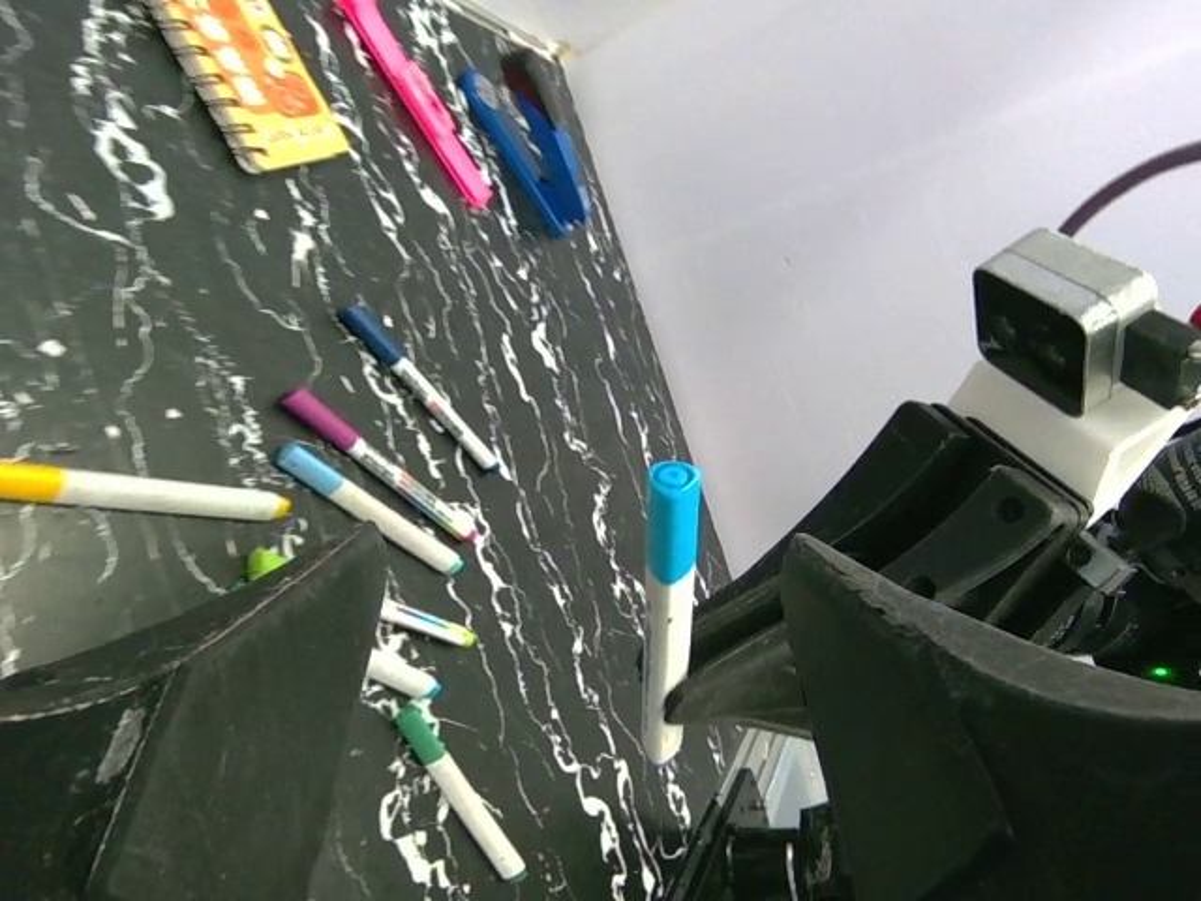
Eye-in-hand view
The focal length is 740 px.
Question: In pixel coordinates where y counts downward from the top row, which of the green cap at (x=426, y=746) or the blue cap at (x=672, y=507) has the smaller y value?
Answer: The blue cap

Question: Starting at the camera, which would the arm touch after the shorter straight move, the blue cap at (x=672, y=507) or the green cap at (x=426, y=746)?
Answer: The blue cap

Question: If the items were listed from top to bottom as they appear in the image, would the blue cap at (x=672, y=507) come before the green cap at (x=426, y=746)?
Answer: Yes

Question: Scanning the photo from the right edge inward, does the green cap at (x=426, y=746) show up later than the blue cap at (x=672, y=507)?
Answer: Yes

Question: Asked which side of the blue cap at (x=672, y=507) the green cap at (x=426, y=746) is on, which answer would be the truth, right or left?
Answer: Left

